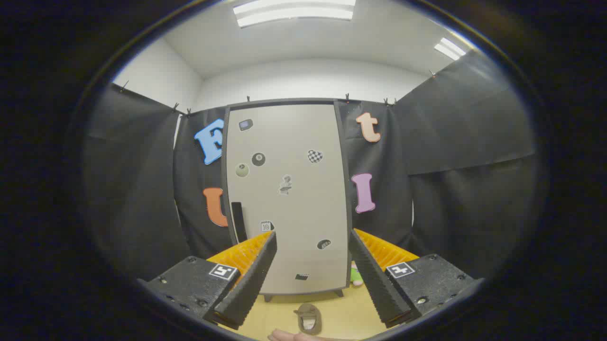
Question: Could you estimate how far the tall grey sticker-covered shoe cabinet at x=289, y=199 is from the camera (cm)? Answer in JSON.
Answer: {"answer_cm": 41.9}

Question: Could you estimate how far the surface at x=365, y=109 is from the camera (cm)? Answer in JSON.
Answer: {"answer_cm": 100.4}

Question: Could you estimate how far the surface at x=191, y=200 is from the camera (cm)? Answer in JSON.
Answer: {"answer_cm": 83.4}

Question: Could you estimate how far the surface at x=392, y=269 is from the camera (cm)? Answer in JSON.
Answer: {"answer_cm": 6.1}

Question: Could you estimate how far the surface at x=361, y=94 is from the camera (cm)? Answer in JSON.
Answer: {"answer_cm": 133.0}

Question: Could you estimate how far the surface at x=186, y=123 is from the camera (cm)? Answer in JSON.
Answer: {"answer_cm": 91.9}

